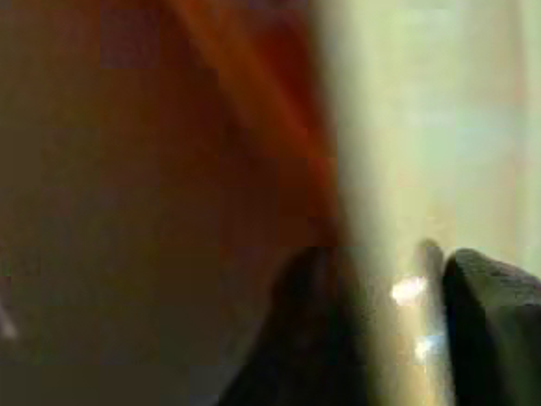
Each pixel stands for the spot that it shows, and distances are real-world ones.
- Between pixel x=297, y=382 and pixel x=495, y=360, how far is it? A rough figure will do.
- 2 centimetres
- What's the distance from my viewpoint to pixel x=445, y=319? A rough figure will do.
- Looks like 8 centimetres.
- Say how far pixel x=454, y=301 is from pixel x=286, y=323. A rough figure will do.
- Around 2 centimetres.
